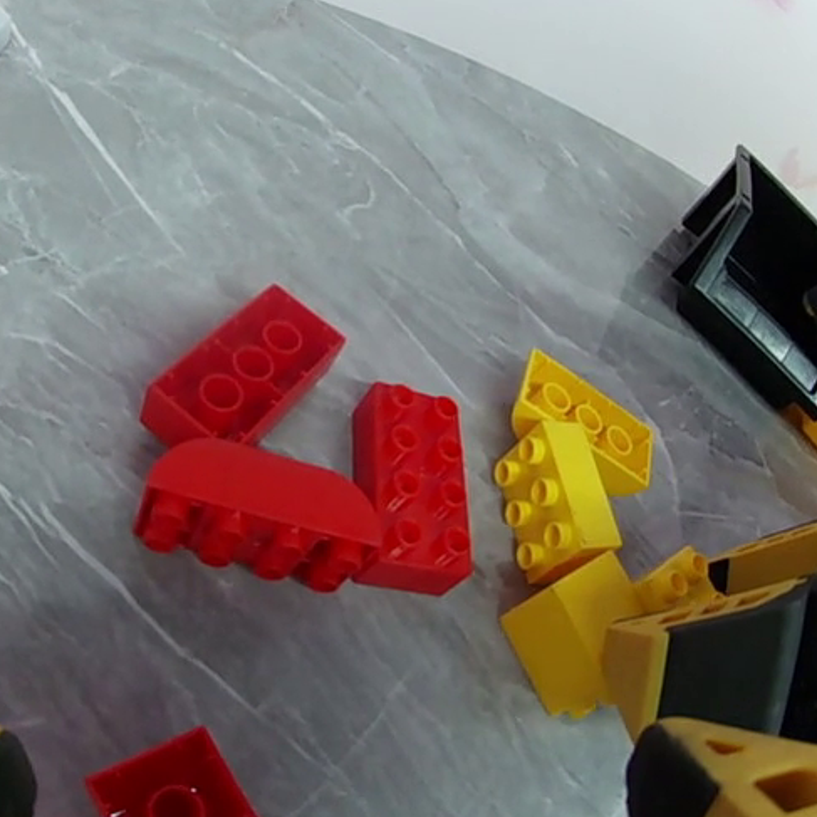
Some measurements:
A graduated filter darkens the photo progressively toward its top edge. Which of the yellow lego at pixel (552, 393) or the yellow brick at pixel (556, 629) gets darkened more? the yellow lego
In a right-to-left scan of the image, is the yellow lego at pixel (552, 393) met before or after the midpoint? before
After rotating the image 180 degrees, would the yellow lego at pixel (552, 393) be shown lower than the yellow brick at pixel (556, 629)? yes
